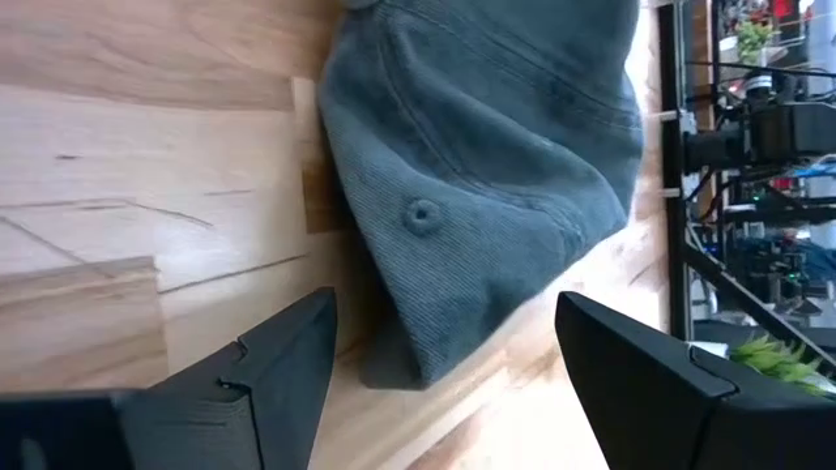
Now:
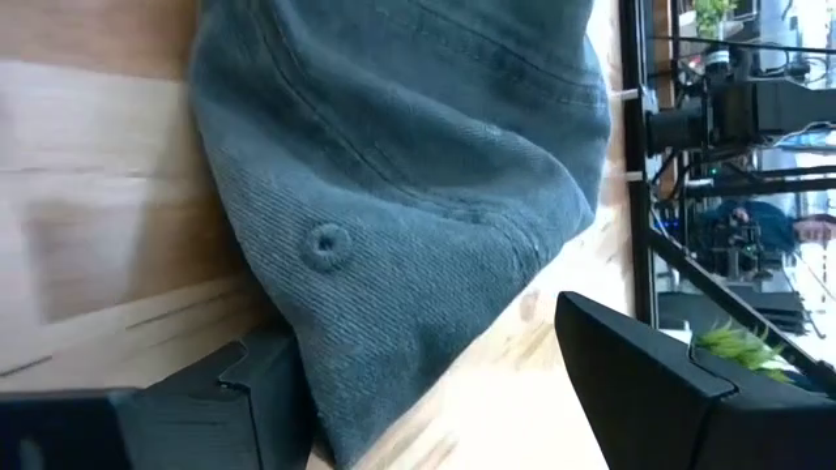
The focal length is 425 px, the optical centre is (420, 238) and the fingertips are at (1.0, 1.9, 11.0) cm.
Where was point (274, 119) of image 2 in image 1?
[379, 120]
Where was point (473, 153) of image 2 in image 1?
[528, 158]
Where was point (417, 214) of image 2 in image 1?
[485, 200]
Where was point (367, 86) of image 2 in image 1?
[454, 99]
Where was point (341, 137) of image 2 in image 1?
[427, 138]
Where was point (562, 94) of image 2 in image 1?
[603, 117]
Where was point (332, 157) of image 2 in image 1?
[419, 153]
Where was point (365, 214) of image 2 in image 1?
[449, 195]
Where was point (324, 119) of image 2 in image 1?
[418, 122]
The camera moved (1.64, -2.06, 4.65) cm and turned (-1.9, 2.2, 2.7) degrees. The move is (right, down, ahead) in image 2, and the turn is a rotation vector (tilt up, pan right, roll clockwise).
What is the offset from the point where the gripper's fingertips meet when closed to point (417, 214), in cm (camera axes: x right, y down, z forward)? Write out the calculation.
In image 1: (485, 200)
Lens distortion: small
Corrected for the turn = (485, 200) rotated by (1.9, -2.2, -2.7) degrees = (466, 183)
Parallax in x = 466 - 417 = 49 px
Pixels from centre = 466 - 420 = 46 px
Depth = (focal length * move right - pixels from centre * move ahead) / parallax = (425 * 1.64 - 46 * 4.65) / 49 = (697 - 213.9) / 49 = 483.1 / 49 = 9.9 cm
Right of the camera = (x - centre x) * depth / focal length = (417 - 420) * 9.9 / 425 = -0.1 cm
Down from the camera = (y - centre y) * depth / focal length = (214 - 238) * 9.9 / 425 = -0.6 cm
Offset = (right, down, depth) - fingertips = (-0.1, -0.6, 9.9) - (1.0, 1.9, 11.0) = (-1.1, -2.5, -1.1) cm
Between the fingers? no
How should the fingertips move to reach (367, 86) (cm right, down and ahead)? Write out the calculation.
In image 1: (454, 99)
Lens distortion: small
Corrected for the turn = (454, 99) rotated by (1.9, -2.2, -2.7) degrees = (431, 82)
Parallax in x = 431 - 367 = 64 px
Pixels from centre = 431 - 420 = 11 px
Depth = (focal length * move right - pixels from centre * move ahead) / parallax = (425 * 1.64 - 11 * 4.65) / 64 = (697 - 51.15) / 64 = 645.85 / 64 = 10.1 cm
Right of the camera = (x - centre x) * depth / focal length = (367 - 420) * 10.1 / 425 = -1.3 cm
Down from the camera = (y - centre y) * depth / focal length = (86 - 238) * 10.1 / 425 = -3.6 cm
Offset = (right, down, depth) - fingertips = (-1.3, -3.6, 10.1) - (1.0, 1.9, 11.0) = (-2.3, -5.5, -0.9) cm
Between the fingers? no
